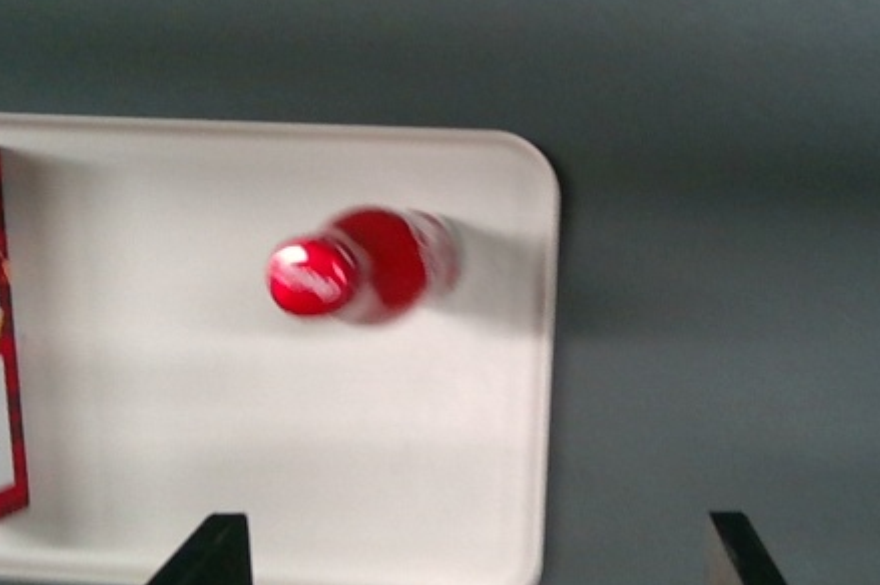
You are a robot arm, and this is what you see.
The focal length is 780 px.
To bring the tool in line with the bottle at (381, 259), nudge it left.
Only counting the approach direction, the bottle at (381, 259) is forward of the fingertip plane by 5 in.
